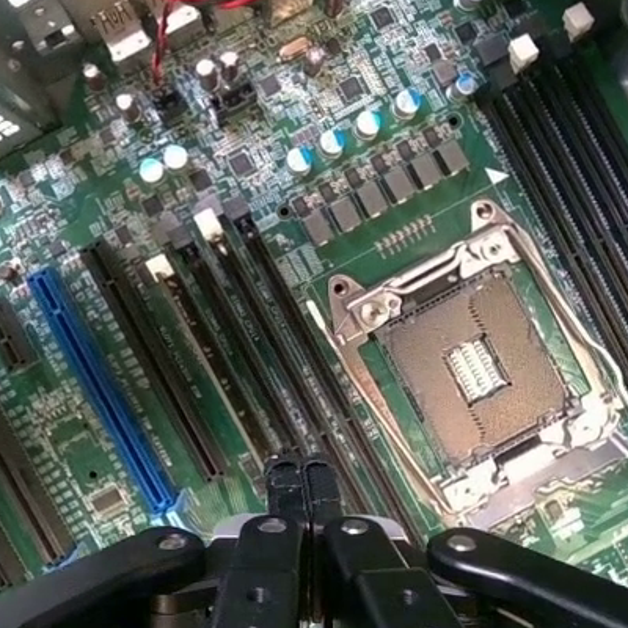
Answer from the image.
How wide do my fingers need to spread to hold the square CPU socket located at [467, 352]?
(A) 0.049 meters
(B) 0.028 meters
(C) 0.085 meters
(A) 0.049 meters
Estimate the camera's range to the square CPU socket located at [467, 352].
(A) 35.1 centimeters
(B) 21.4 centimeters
(B) 21.4 centimeters
